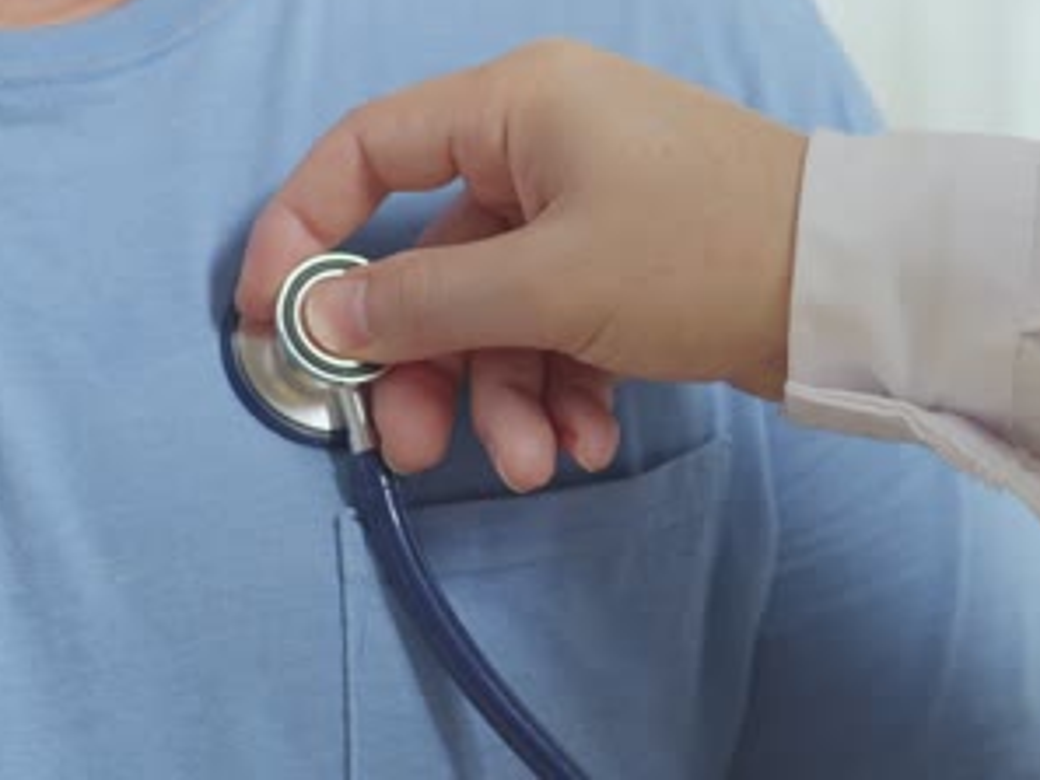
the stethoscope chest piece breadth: 4 centimetres
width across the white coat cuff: 7 centimetres
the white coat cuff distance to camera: 88 centimetres
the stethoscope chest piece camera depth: 88 centimetres
